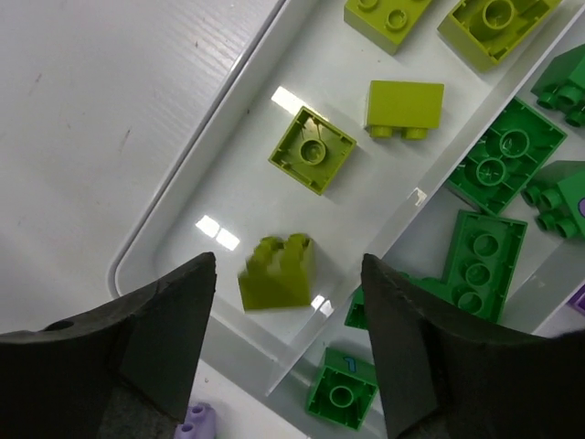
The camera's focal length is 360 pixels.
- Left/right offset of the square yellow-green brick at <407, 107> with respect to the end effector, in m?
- 0.052 m right
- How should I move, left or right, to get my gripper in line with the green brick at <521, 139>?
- right
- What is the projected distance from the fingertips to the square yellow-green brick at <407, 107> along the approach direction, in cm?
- 5.8 cm
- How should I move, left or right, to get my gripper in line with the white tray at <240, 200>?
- left
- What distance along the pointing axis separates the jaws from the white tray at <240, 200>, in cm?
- 5.9 cm
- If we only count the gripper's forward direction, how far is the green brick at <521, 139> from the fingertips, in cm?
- 5.5 cm
